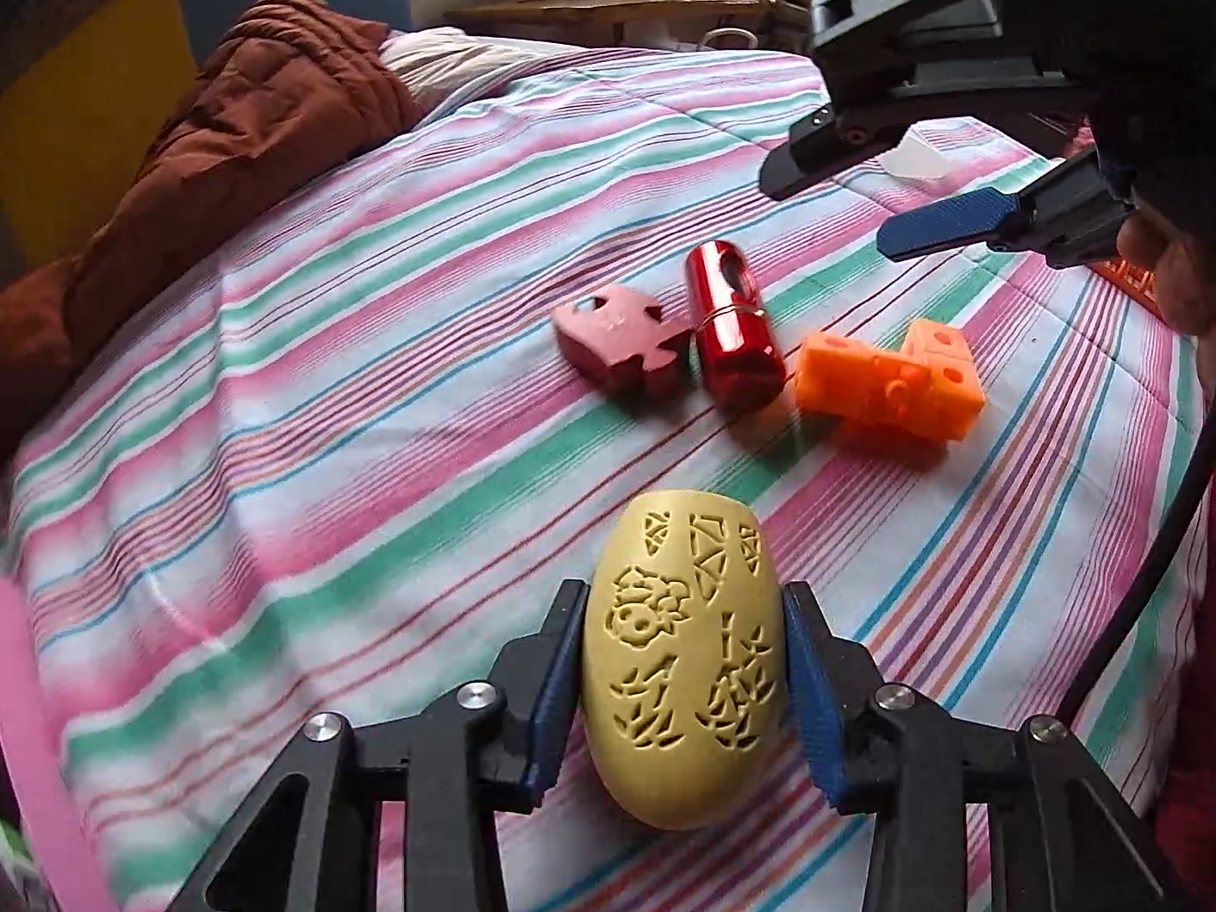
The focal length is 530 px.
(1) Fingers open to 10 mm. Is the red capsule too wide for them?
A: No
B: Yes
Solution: B
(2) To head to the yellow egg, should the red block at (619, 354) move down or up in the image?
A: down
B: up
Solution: A
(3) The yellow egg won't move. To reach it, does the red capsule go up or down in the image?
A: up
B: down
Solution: B
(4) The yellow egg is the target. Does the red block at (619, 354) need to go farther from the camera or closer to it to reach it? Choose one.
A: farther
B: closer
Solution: B
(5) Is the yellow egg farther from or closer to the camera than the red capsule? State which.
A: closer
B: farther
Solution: A
